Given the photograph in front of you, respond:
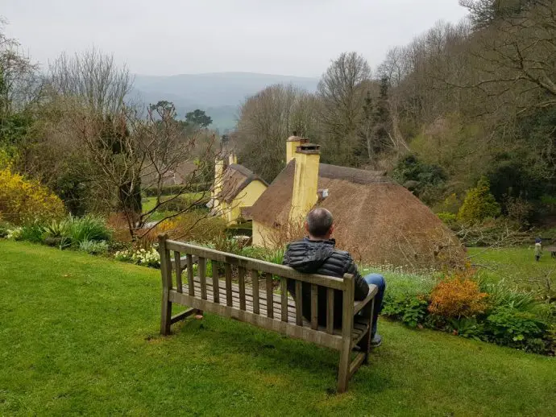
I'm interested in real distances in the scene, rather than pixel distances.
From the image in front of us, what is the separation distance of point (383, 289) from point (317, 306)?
101cm

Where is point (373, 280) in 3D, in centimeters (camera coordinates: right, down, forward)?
(95, 72, 422)

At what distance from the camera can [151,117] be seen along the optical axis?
10.8 m

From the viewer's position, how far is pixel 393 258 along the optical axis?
1219 cm

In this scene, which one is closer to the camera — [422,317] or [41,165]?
[422,317]

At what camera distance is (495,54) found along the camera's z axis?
21.3m

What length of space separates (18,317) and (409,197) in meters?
15.2

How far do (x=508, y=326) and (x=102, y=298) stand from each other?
5.33m

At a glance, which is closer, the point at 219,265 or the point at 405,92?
the point at 219,265

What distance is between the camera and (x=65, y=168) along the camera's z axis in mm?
15250

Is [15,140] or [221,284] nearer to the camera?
[221,284]

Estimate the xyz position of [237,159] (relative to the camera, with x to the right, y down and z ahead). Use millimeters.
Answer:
(-4044, -4845, 42125)

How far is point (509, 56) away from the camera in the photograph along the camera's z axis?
53.6 feet

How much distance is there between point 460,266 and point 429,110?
3463 centimetres

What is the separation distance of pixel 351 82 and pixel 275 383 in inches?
1682

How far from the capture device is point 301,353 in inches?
172

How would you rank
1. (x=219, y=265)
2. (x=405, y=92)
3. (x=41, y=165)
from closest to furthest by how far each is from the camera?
(x=219, y=265), (x=41, y=165), (x=405, y=92)

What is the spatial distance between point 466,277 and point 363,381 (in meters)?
2.88

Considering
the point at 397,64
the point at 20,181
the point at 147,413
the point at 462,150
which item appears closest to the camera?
the point at 147,413

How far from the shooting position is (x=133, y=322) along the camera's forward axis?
4.95 metres

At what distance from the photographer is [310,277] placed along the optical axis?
3.51 m

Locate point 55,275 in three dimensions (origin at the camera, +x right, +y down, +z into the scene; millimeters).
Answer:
(-3403, 1028, 6473)

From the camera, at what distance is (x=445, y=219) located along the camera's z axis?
26.0 metres
